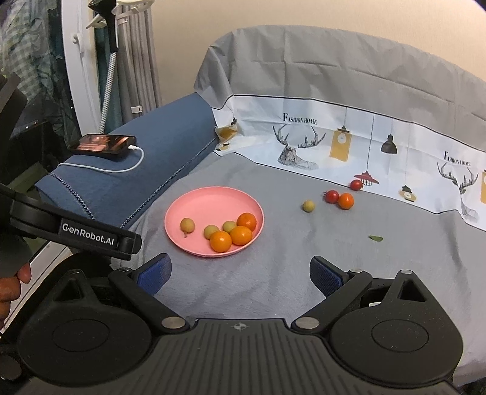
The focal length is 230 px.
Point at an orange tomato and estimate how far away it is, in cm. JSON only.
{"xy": [247, 220], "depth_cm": 43.3}
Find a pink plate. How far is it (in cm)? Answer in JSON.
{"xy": [210, 204], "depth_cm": 49.9}
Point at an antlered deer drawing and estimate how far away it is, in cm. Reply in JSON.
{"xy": [289, 158], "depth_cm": 67.1}
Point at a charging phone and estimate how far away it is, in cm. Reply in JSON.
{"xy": [105, 145], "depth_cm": 39.4}
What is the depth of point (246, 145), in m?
0.74
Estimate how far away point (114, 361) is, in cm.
3.7
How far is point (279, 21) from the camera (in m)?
0.65
